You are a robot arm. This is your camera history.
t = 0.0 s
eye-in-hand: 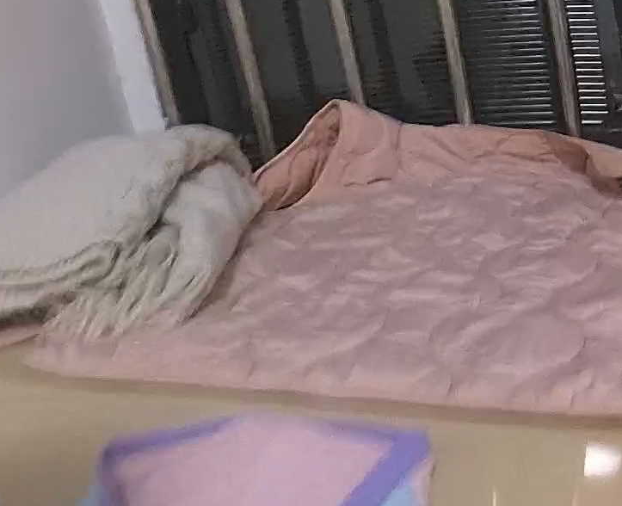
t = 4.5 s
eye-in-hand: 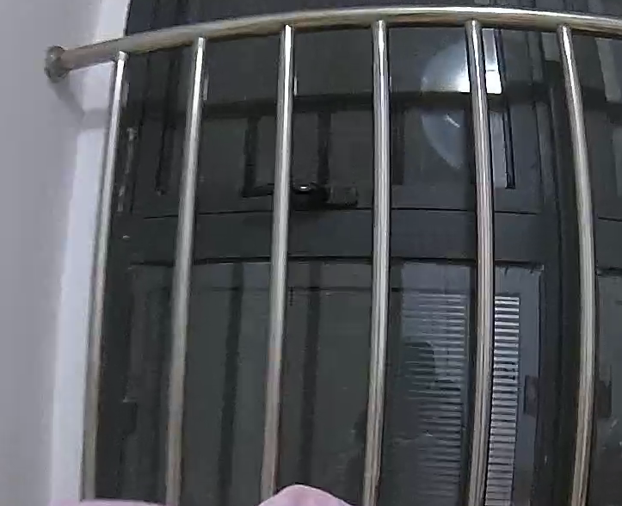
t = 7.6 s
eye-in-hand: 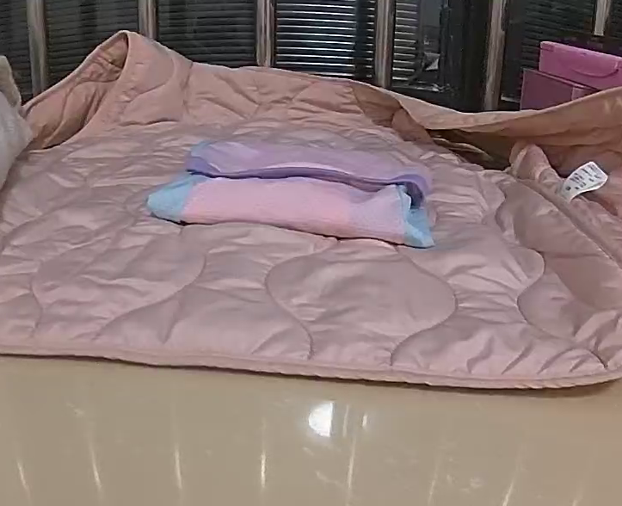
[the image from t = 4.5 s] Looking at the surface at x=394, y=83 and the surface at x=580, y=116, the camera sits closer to the surface at x=580, y=116.
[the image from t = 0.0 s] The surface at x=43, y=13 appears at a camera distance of 841 mm.
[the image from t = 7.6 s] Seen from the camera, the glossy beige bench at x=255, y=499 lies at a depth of 179 mm.
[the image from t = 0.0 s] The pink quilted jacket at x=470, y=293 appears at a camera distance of 417 mm.
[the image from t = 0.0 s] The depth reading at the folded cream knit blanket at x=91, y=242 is 482 mm.
